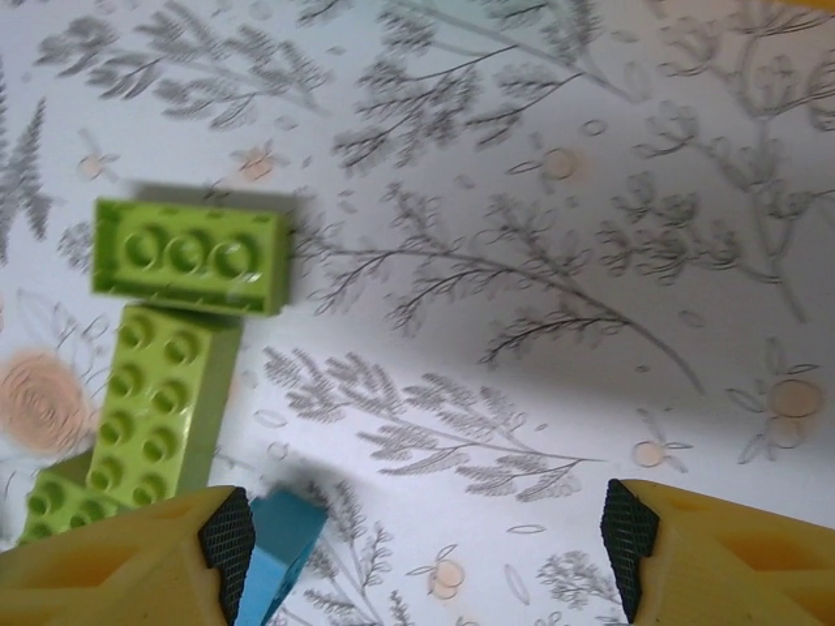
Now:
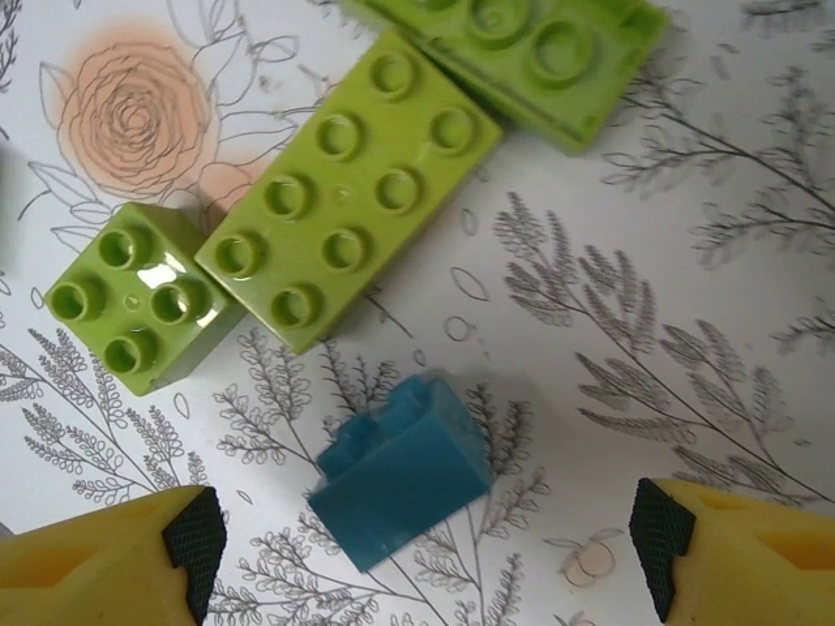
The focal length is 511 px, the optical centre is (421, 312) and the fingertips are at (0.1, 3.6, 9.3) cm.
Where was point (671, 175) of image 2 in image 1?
[354, 289]
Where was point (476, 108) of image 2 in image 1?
[190, 327]
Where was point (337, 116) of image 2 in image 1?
[115, 372]
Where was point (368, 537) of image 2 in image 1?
out of view
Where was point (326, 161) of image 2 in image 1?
[124, 398]
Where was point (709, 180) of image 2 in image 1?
[379, 280]
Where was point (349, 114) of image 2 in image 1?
[122, 367]
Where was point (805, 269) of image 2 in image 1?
[472, 307]
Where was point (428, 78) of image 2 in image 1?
[155, 323]
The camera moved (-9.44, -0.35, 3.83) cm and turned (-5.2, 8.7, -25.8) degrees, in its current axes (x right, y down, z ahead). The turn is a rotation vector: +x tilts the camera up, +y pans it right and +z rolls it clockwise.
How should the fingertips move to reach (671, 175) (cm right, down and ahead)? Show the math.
In image 1: (354, 289)
Lens distortion: small
With the camera's turn undone = (354, 289) rotated by (5.2, -8.7, 25.8) degrees = (302, 197)
Shift in x = 302 - 671 = -369 px
Pixels from centre = 302 - 421 = -119 px
Depth = (focal length * move right - pixels from centre * move ahead) / shift = (511 * (-9.44) - (-119) * 3.83) / (-369) = (-4823.84 - (-455.77)) / (-369) = -4368.07 / (-369) = 11.8 cm
Right of the camera = (x - centre x) * depth / focal length = (671 - 421) * 11.8 / 511 = 5.8 cm
Down from the camera = (y - centre y) * depth / focal length = (175 - 312) * 11.8 / 511 = -3.2 cm
Offset = (right, down, depth) - fingertips = (5.8, -3.2, 11.8) - (0.1, 3.6, 9.3) = (5.7, -6.8, 2.5) cm
Would closing now pinch that exact spot? no
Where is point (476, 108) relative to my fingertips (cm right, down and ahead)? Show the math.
In image 1: (190, 327)
Lens distortion: small
With the camera's turn undone = (190, 327) rotated by (5.2, -8.7, 25.8) degrees = (118, 151)
Shift in x = 118 - 476 = -358 px
Pixels from centre = 118 - 421 = -303 px
Depth = (focal length * move right - pixels from centre * move ahead) / shift = (511 * (-9.44) - (-303) * 3.83) / (-358) = (-4823.84 - (-1160.49)) / (-358) = -3663.35 / (-358) = 10.2 cm
Right of the camera = (x - centre x) * depth / focal length = (476 - 421) * 10.2 / 511 = 1.1 cm
Down from the camera = (y - centre y) * depth / focal length = (108 - 312) * 10.2 / 511 = -4.1 cm
Offset = (right, down, depth) - fingertips = (1.1, -4.1, 10.2) - (0.1, 3.6, 9.3) = (1.0, -7.7, 0.9) cm
Would closing now pinch that exact spot? no
